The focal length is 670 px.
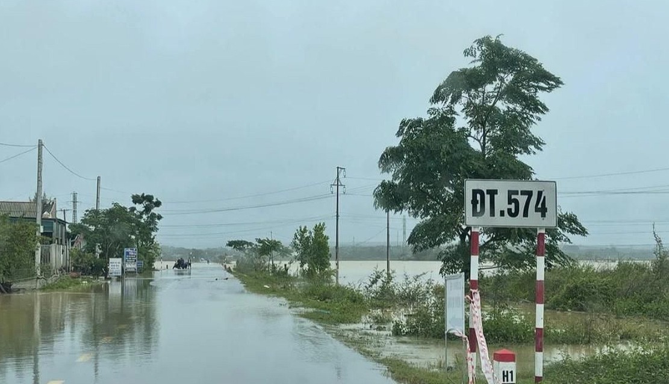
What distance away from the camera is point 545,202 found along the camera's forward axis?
823 centimetres

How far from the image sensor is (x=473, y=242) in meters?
8.27

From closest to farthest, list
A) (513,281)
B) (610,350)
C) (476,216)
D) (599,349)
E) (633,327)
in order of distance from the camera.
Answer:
(476,216)
(610,350)
(599,349)
(633,327)
(513,281)

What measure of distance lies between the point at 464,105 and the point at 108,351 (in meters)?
8.92

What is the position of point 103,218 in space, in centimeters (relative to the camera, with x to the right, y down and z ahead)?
(-1954, 227, 5712)

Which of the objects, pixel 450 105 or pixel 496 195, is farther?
pixel 450 105

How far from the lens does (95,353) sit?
1260cm

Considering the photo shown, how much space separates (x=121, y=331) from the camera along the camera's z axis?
1631 centimetres

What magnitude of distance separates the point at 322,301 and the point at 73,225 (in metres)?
37.3

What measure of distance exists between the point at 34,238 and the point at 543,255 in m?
30.4

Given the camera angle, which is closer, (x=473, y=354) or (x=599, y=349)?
(x=473, y=354)

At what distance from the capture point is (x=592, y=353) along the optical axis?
13.5 metres

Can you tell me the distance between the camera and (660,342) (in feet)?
44.3

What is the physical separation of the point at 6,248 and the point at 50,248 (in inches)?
555

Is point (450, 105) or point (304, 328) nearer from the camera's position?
point (450, 105)

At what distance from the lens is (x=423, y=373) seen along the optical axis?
1045cm

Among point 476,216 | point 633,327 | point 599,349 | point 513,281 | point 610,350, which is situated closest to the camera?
point 476,216

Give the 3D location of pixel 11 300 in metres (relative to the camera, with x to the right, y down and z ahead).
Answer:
(-12.84, 4.32, 26.78)

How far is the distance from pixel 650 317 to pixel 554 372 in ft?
46.8

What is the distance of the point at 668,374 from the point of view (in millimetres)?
8523

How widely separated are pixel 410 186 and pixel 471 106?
230 centimetres

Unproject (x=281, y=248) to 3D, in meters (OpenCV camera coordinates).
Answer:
(-5.15, 5.53, 65.56)

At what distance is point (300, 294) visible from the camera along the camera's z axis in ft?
105
